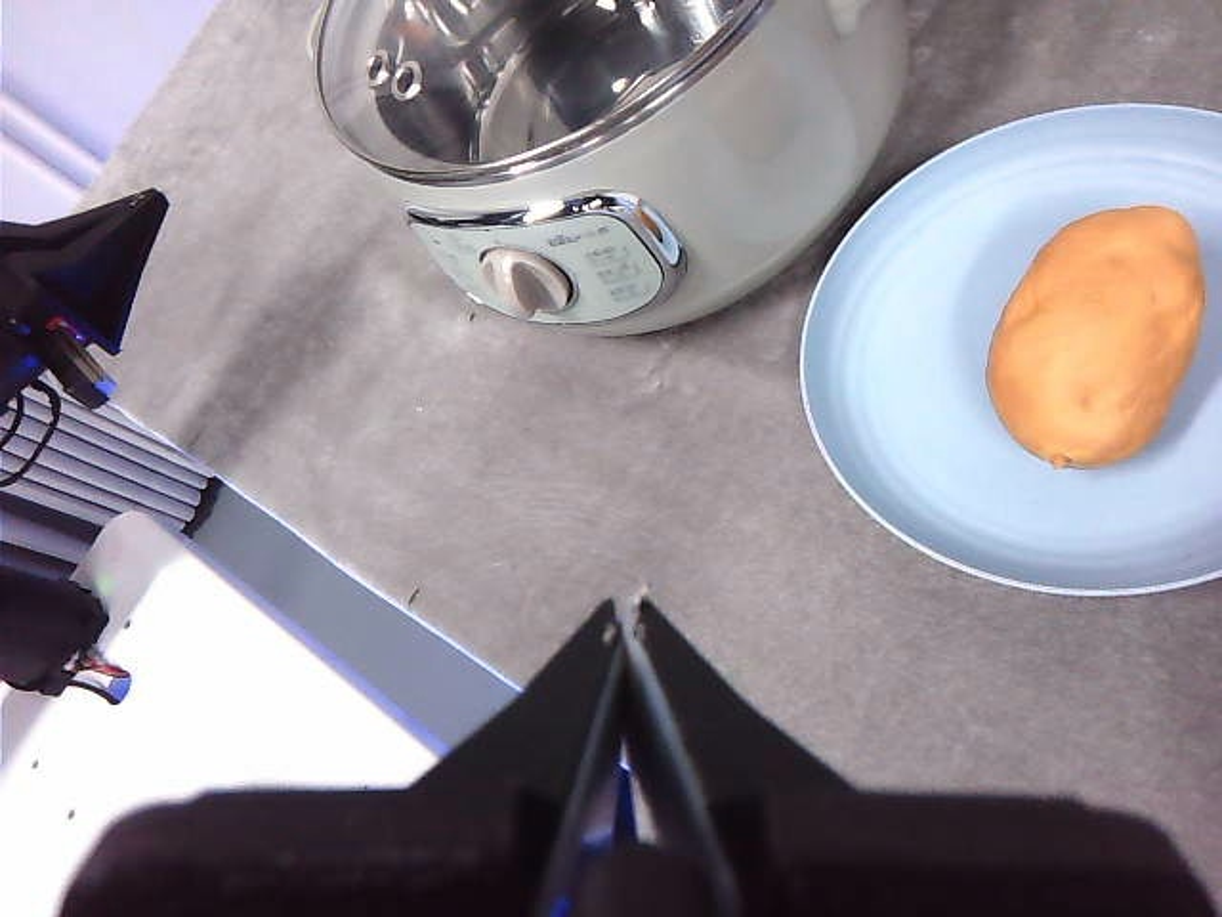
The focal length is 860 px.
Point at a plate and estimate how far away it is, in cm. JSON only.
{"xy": [913, 287], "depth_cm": 37.1}
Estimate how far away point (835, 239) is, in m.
0.401
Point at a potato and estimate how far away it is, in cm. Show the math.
Pixel: (1096, 333)
Edge pixels: (1043, 458), (1154, 206)
Size in the image = sqrt((1154 - 1043)^2 + (458 - 206)^2) = 275 px
Real size ≈ 9.2 cm
Depth = focal length * real size / size in the image = 860 * 9.2 / 275 = 28.8 cm
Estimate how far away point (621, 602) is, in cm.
38.0
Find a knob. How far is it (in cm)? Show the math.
Pixel: (527, 281)
Edge pixels: (484, 256), (568, 305)
Size in the image = sqrt((568 - 484)^2 + (305 - 256)^2) = 97 px
Real size ≈ 3.9 cm
Depth = focal length * real size / size in the image = 860 * 3.9 / 97 = 34.6 cm
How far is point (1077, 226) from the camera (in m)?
0.300
